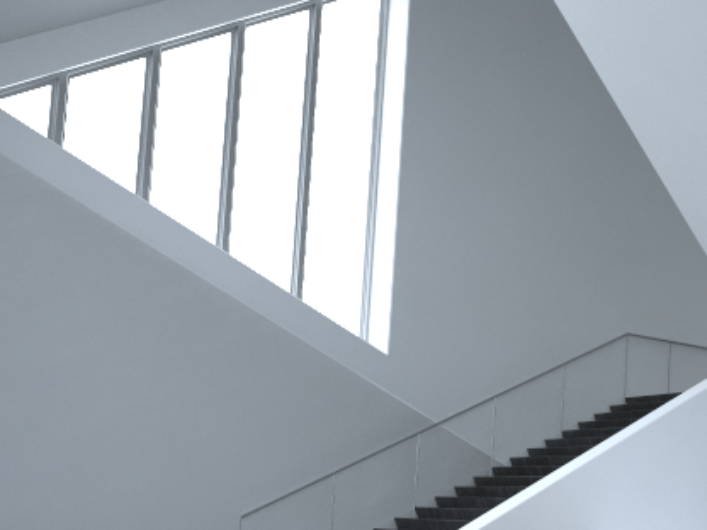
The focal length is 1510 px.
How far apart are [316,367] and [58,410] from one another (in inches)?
154

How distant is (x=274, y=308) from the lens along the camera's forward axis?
20995mm

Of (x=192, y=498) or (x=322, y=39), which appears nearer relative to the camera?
(x=192, y=498)

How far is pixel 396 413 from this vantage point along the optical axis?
2213cm

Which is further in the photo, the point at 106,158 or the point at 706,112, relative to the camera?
the point at 106,158

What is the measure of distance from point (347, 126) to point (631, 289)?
6.06 m

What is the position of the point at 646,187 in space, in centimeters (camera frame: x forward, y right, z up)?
(2602, 510, 136)

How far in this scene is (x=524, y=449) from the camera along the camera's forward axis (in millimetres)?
23653

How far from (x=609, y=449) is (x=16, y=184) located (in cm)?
797

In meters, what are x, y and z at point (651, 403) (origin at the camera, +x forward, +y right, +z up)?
(23.75, 4.77, -2.22)

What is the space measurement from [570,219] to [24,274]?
31.5 ft

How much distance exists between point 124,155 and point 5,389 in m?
3.71

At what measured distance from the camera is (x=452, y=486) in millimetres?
22674

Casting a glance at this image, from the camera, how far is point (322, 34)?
2271 centimetres

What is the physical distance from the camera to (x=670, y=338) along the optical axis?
85.5 ft

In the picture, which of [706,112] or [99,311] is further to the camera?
[99,311]

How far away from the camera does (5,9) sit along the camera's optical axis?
1834 cm

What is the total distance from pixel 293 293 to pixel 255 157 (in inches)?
78.6

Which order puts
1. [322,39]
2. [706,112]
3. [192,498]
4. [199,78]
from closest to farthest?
[706,112] → [192,498] → [199,78] → [322,39]

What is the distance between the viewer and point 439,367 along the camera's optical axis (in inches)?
895

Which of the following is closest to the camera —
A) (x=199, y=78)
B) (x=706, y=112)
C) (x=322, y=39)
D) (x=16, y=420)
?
(x=706, y=112)

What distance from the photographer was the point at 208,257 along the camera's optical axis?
20427 millimetres

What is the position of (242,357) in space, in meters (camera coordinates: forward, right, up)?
(20.60, -1.48, -1.25)
